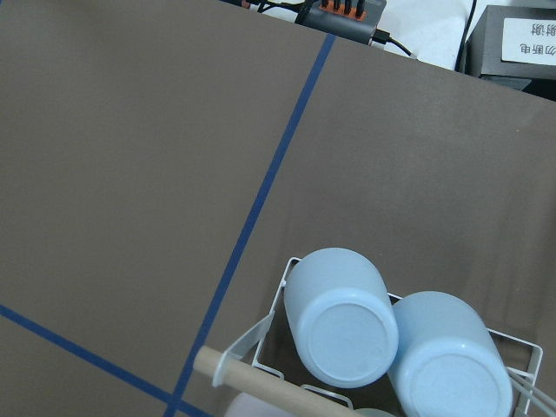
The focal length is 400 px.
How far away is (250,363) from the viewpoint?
0.38 meters

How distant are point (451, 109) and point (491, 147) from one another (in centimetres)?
5.2

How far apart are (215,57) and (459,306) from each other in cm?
33.9

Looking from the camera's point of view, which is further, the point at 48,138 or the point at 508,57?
the point at 48,138

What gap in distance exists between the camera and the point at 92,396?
1.311 ft

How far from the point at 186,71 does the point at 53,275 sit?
260 millimetres

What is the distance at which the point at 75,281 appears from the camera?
420 mm

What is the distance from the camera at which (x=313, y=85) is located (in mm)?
412

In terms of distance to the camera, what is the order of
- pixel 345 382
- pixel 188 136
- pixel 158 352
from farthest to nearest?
1. pixel 188 136
2. pixel 158 352
3. pixel 345 382

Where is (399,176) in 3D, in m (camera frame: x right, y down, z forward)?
(0.115, -0.029, 0.386)

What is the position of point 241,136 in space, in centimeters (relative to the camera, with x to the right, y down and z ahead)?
(-3.9, -7.3, 41.6)

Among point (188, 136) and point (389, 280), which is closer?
point (389, 280)

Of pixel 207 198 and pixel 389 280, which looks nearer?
pixel 389 280

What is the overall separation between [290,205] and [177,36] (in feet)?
0.75

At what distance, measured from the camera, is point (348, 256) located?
26.7 cm

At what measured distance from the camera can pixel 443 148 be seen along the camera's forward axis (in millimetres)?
383

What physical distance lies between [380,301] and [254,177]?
0.22 metres

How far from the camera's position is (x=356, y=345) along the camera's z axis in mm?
220

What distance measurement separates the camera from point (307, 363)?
0.734 feet

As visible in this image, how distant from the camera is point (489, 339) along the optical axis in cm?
22.9

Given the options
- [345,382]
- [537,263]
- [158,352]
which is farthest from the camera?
[158,352]

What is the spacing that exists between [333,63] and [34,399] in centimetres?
46.0

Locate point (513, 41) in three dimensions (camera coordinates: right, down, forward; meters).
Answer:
(0.248, -0.175, 0.422)
